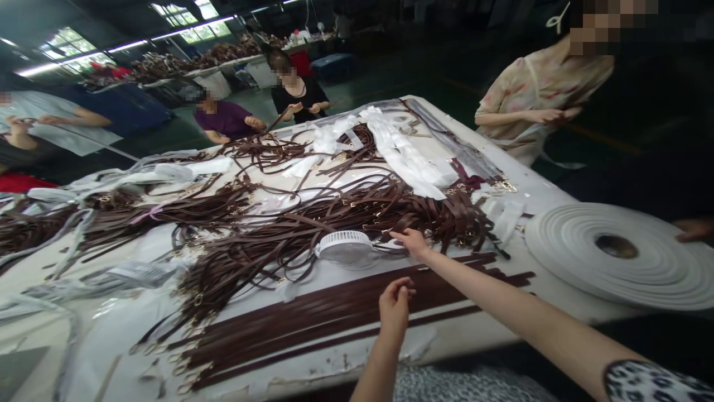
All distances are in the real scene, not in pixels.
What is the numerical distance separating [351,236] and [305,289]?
33.3cm

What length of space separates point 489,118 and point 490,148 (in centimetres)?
27.0

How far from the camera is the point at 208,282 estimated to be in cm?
68.0

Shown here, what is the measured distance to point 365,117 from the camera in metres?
1.431

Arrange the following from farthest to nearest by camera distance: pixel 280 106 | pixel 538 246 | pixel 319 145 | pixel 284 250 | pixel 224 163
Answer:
1. pixel 280 106
2. pixel 224 163
3. pixel 319 145
4. pixel 284 250
5. pixel 538 246

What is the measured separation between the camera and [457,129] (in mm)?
1142

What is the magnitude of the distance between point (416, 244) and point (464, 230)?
26.0 centimetres

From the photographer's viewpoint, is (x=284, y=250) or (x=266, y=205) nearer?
(x=284, y=250)

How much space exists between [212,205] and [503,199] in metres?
1.376

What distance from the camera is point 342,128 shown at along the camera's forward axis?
51.31 inches

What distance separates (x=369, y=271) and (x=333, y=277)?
0.139 metres

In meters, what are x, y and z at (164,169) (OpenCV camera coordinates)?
(-1.301, -0.278, 1.148)

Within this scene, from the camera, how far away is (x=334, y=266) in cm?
67.0

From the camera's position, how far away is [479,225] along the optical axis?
58.0cm

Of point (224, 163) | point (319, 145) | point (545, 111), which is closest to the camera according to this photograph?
point (545, 111)

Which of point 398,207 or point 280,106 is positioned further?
point 280,106

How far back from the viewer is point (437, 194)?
708mm

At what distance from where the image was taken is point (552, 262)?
1.739ft

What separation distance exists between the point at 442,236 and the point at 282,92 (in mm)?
1984

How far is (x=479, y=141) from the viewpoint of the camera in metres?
0.993

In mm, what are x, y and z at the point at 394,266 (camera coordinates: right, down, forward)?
(109, 311, 639)

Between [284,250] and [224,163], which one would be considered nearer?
[284,250]

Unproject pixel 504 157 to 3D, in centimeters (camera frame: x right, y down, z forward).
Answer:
(70.6, -29.6, 88.8)
